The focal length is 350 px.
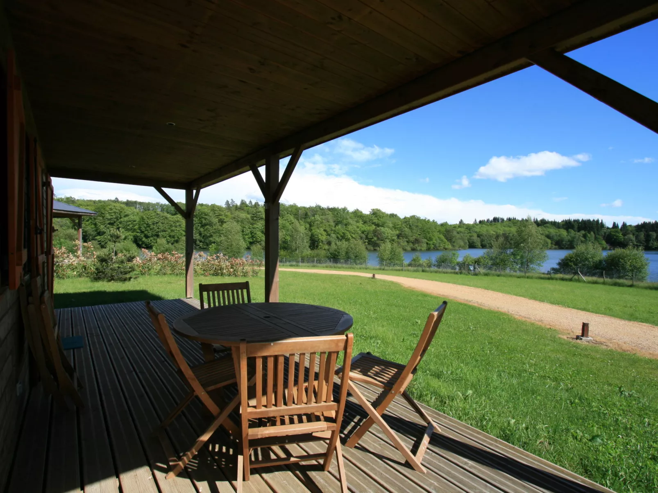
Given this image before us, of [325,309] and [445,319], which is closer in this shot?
[325,309]

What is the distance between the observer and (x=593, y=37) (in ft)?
5.26

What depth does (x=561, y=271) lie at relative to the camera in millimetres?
22094

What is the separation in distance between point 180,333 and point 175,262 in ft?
36.4

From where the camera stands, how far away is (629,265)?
20609 millimetres

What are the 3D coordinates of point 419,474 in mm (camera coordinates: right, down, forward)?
(434, 1093, 1652)

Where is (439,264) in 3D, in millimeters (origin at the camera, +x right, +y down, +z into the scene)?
(8262, 1323, 25953)

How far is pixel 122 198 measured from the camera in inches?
1911

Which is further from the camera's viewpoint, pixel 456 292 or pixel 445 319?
pixel 456 292

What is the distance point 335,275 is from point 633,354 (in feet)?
39.9

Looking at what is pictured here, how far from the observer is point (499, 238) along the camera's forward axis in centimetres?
3027

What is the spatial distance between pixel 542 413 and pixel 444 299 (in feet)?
29.4

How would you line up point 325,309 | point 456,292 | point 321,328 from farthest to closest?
point 456,292 → point 325,309 → point 321,328

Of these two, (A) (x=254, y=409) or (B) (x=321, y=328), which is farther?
(B) (x=321, y=328)

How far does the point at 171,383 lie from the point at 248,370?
1.08m

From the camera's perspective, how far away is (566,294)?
13.9m

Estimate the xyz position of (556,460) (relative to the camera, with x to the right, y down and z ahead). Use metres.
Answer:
(1.23, 1.16, 1.88)

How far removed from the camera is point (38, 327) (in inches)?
84.7

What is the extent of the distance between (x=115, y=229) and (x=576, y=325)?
68.0 ft

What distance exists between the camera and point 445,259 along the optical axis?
1089 inches

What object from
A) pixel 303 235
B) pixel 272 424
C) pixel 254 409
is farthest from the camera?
pixel 303 235

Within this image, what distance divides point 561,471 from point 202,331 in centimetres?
202

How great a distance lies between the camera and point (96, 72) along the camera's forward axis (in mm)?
2354
